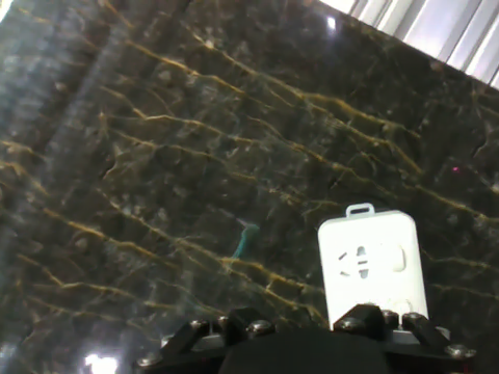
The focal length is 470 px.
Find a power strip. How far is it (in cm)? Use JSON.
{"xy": [368, 240], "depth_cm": 35.1}
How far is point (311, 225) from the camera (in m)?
0.38
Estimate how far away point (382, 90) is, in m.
0.38
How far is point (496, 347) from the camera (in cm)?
38.4
